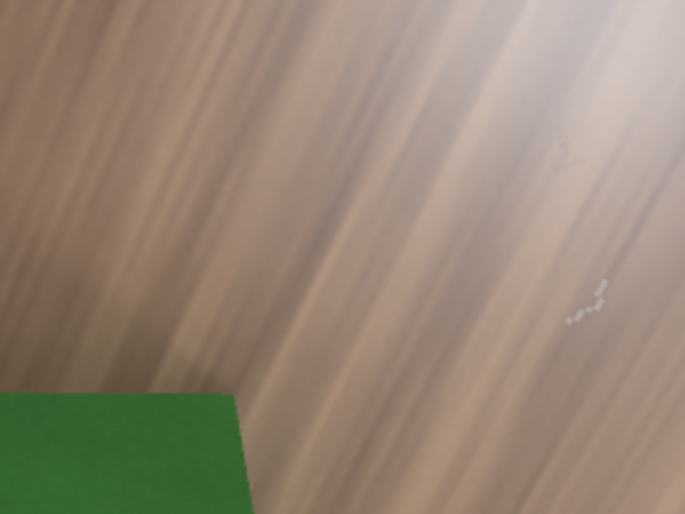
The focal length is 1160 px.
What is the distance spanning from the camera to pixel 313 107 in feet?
0.446

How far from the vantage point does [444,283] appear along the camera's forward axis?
0.474 feet

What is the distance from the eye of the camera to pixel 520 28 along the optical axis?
13.7cm

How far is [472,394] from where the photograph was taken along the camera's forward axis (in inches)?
5.88

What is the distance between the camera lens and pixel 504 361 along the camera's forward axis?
0.488 feet
